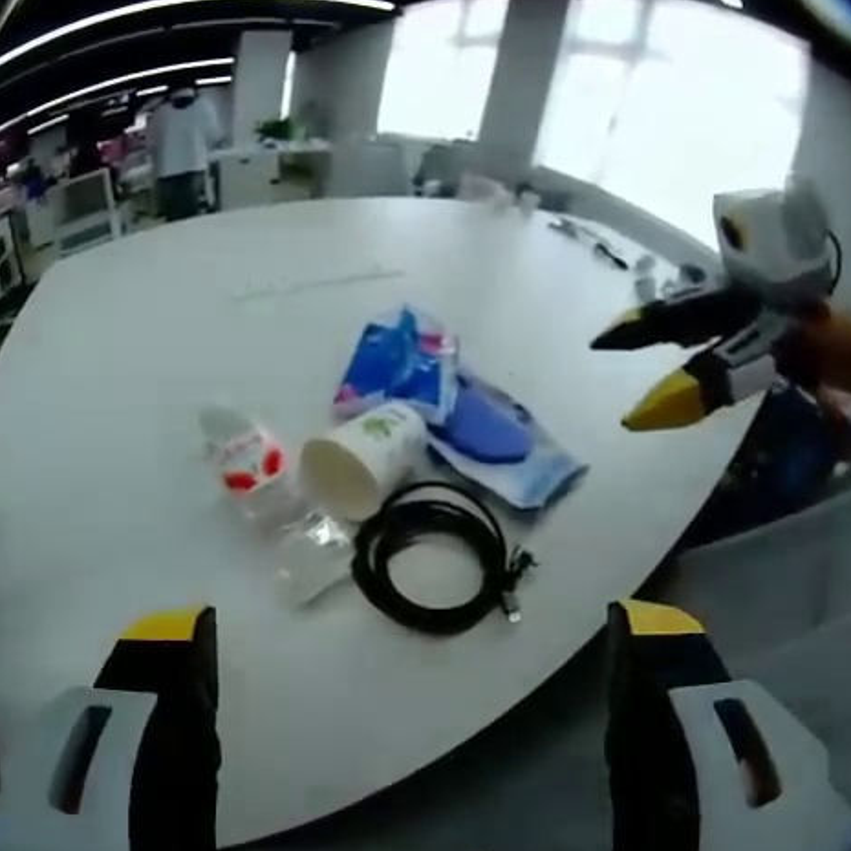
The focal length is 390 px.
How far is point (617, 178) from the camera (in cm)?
173.0
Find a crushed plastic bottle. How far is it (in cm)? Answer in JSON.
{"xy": [257, 474], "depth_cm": 24.2}
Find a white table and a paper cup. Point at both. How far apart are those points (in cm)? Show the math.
White table: pixel (143, 361), depth ≈ 38.9 cm
Paper cup: pixel (363, 460), depth ≈ 25.0 cm
Difference in the image plane ≈ 30.9 cm
Depth difference = 38.9 − 25.0 = 13.9 cm
Distance = √(difference in the image plane² + depth difference²) = √(30.9² + 13.9²) = 33.9 cm
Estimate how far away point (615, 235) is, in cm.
141.9
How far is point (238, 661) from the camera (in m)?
0.208
